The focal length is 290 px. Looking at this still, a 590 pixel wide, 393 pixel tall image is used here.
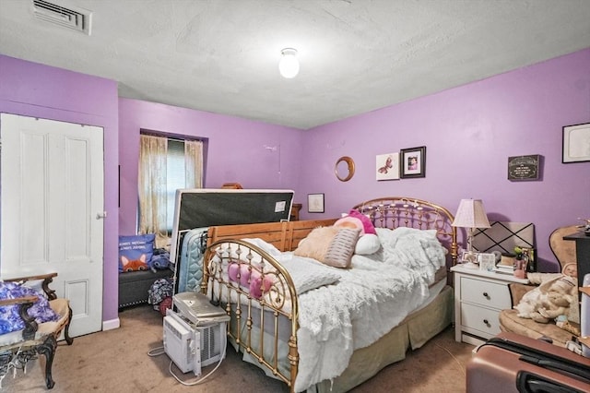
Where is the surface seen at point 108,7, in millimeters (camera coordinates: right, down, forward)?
(-1167, -1178, 1795)

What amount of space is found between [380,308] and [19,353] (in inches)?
99.2

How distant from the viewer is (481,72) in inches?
108

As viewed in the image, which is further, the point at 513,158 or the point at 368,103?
the point at 368,103

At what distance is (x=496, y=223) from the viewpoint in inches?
110

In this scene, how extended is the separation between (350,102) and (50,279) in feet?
11.7

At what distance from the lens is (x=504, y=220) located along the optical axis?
2.76 meters

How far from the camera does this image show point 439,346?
2.60 meters

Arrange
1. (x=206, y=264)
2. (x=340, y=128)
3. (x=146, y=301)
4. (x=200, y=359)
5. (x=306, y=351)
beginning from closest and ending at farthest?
(x=306, y=351) < (x=200, y=359) < (x=206, y=264) < (x=146, y=301) < (x=340, y=128)

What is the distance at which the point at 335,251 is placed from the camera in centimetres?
278

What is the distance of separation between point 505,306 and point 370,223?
1389 mm

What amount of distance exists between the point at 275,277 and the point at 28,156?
243cm

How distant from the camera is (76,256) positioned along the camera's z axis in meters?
2.74

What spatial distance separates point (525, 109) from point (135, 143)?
4.17m

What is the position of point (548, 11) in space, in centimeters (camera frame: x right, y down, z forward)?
(162, -118, 183)

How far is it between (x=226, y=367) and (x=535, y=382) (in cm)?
203

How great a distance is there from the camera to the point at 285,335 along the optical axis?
1.83m

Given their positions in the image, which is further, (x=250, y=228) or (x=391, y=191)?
(x=391, y=191)

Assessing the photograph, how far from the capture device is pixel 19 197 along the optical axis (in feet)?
8.13

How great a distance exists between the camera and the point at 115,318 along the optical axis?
9.70 ft

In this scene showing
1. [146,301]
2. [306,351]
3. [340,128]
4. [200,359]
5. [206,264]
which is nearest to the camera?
[306,351]

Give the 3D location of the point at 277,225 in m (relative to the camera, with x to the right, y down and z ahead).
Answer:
(-0.20, 0.34, 3.38)

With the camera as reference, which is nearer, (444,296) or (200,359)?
(200,359)
